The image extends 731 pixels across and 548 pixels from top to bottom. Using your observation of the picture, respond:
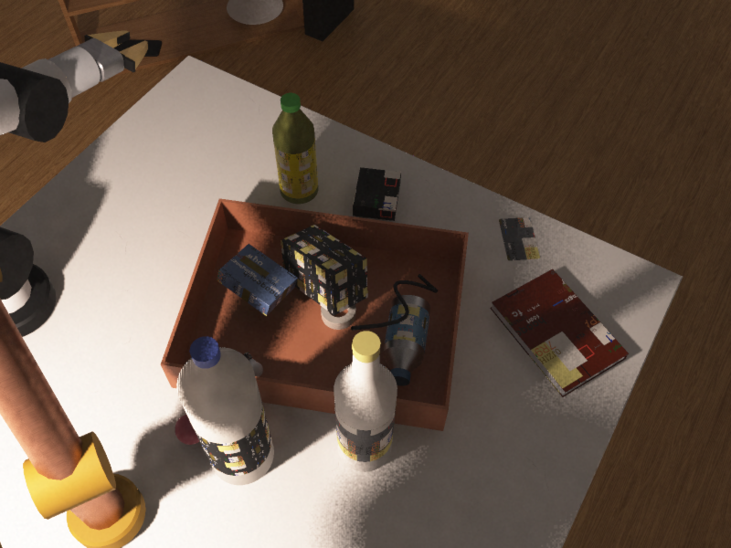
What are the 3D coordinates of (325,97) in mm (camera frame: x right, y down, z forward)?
(-125, -554, 2357)

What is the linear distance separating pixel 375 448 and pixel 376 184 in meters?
0.49

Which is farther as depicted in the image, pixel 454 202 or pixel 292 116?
pixel 454 202

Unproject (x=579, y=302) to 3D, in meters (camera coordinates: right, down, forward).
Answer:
(0.332, 0.045, 1.166)

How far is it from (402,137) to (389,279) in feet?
3.75

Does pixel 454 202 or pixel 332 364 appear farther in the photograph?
pixel 454 202

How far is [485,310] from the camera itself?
1178mm

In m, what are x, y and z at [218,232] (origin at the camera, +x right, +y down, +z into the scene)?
(-0.236, -0.067, 1.211)

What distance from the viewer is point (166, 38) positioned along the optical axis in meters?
2.48

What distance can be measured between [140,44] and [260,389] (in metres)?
0.62

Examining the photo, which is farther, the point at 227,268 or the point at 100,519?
the point at 227,268

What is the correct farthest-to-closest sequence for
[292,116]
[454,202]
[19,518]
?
[454,202], [292,116], [19,518]

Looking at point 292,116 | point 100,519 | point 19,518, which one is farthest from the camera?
point 292,116

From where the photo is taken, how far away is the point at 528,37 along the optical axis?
2.52 m

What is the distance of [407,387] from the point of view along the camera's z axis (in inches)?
43.33

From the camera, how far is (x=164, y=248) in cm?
123.9

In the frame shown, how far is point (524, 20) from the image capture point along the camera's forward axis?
2571mm

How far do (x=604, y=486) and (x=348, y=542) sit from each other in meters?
0.90

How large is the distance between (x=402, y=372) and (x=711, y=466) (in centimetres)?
101.8

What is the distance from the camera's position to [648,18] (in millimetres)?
2582

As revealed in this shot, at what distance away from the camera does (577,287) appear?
3.948 feet

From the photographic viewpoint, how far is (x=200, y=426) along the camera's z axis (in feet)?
2.81

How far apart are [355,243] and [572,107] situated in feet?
4.50
